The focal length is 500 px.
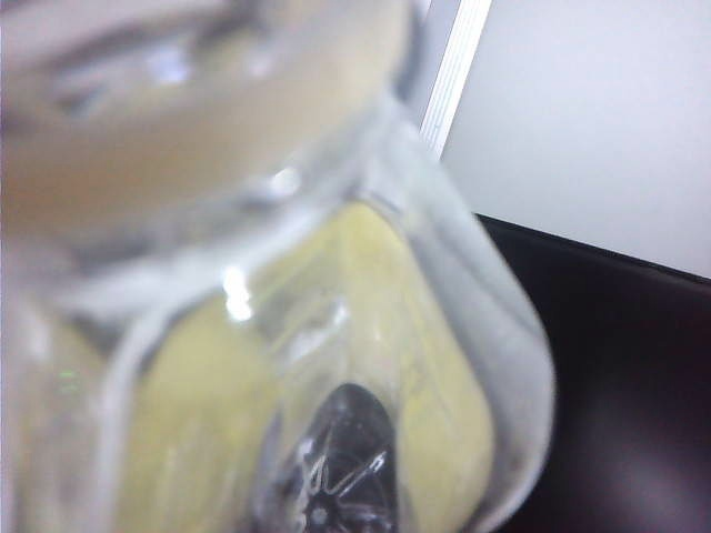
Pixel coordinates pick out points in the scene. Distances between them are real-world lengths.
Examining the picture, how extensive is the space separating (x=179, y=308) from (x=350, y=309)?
0.411 ft

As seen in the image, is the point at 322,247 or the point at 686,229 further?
the point at 322,247

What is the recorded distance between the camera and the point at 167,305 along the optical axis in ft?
1.212

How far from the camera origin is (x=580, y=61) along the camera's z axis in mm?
320

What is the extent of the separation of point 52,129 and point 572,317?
1.448 ft

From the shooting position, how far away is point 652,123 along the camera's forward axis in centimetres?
30.9

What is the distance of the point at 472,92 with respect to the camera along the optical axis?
0.338 m

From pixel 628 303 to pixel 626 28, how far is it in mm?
195

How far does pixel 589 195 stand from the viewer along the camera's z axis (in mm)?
320

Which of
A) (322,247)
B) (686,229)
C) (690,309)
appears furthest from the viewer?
(322,247)

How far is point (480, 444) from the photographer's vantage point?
32.5 cm

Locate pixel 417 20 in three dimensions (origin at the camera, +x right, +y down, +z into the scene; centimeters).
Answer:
(3.6, -16.0, 33.2)

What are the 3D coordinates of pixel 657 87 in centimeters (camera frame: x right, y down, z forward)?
(17.9, -10.8, 30.8)

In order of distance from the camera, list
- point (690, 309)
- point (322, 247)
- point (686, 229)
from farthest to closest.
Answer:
point (322, 247) → point (686, 229) → point (690, 309)

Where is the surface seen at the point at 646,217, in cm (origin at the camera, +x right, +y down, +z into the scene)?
(17.4, -2.9, 31.1)

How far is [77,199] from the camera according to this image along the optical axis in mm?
421

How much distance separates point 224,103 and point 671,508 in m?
0.421

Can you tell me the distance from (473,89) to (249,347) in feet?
0.755

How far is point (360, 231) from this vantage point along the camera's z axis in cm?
39.7

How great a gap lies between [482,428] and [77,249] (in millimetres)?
333

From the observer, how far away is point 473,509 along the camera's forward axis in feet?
1.043

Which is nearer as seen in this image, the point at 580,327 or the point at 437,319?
the point at 580,327
